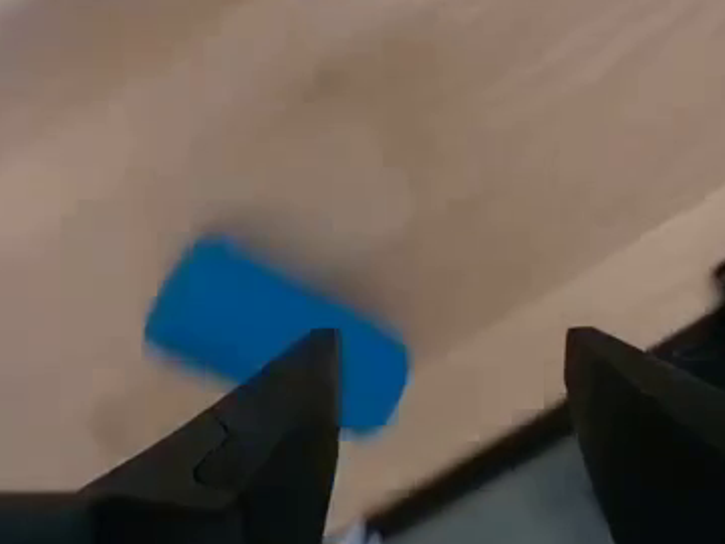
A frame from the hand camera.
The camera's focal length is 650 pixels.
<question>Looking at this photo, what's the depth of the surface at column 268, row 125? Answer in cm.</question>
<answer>Approx. 16.1 cm</answer>
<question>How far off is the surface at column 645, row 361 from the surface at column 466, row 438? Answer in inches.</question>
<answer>Approx. 6.0 in</answer>
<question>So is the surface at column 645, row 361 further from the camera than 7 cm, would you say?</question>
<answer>Yes</answer>
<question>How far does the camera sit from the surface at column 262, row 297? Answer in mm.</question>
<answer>Approx. 166 mm</answer>
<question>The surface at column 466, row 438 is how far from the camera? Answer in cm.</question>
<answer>Approx. 23.1 cm</answer>
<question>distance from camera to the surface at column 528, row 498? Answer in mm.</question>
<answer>Approx. 247 mm</answer>
